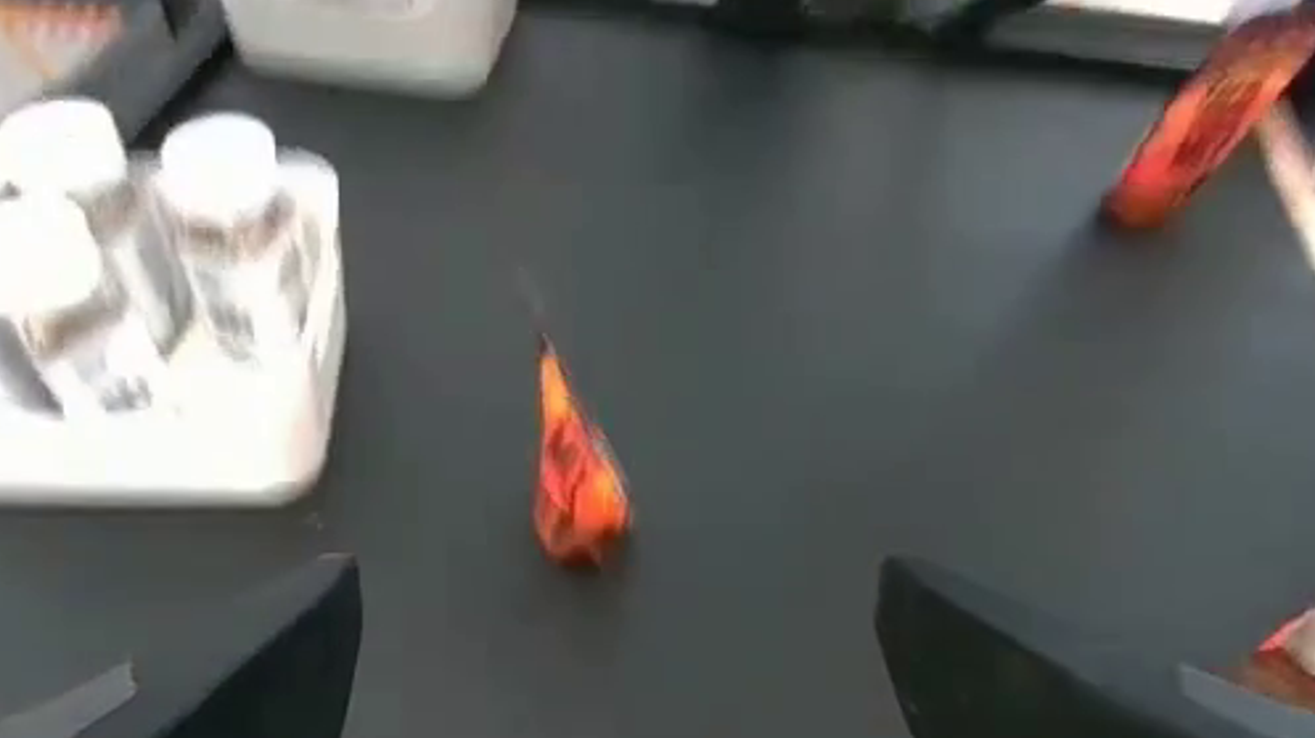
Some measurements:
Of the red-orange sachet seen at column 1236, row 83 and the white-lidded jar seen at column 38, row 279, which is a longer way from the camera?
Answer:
The red-orange sachet
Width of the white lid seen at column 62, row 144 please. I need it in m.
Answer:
0.042 metres
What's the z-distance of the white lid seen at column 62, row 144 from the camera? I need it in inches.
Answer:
13.3 inches
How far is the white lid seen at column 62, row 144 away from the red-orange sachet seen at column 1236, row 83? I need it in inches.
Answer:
22.4 inches
